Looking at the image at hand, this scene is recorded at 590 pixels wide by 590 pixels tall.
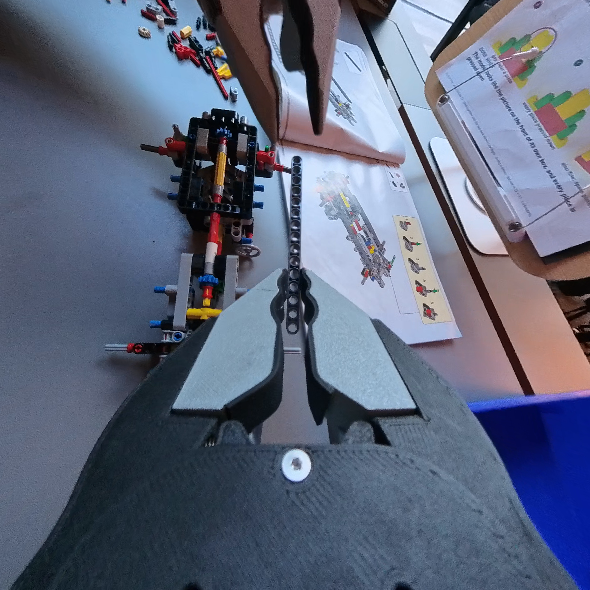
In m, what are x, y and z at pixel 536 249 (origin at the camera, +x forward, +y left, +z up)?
(0.281, -0.274, 0.051)

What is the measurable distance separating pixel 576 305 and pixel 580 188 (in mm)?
2111

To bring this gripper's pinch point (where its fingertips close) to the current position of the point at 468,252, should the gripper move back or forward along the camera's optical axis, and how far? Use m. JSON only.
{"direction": "forward", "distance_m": 0.210}

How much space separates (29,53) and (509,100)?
0.507m

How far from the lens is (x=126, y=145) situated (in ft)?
0.770

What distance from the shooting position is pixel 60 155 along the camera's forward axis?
0.211 metres

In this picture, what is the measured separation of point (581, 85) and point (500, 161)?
89mm

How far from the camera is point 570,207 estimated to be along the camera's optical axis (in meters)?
0.267

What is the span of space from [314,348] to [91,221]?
0.738 ft

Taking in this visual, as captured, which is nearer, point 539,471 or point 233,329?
point 233,329

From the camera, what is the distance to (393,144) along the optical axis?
350 millimetres

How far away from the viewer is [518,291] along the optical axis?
0.373 meters

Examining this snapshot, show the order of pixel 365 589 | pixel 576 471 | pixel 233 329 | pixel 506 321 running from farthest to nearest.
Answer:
pixel 506 321
pixel 576 471
pixel 233 329
pixel 365 589

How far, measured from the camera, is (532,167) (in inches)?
11.15

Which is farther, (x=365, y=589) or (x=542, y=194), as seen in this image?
(x=542, y=194)

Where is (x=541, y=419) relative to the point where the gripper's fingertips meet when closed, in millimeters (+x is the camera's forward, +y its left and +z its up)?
(146, -298, -164)

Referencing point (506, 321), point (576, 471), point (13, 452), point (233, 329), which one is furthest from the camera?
point (506, 321)

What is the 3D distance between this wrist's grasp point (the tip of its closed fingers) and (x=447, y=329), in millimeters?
232

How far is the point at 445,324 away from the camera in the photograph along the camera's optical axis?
29.3 cm

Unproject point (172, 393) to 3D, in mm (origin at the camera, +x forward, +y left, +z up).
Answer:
(68, 33, -27)

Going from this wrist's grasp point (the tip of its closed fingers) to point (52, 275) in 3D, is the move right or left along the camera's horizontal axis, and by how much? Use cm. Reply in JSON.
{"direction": "left", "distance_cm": 17.8}

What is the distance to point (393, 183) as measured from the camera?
0.345 m

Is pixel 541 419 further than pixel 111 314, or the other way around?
pixel 541 419

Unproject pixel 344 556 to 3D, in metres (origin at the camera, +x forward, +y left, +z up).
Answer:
(0.039, -0.008, -0.041)

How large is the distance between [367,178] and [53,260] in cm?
34.0

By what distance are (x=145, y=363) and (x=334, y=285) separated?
181mm

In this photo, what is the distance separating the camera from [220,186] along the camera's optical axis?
0.637 feet
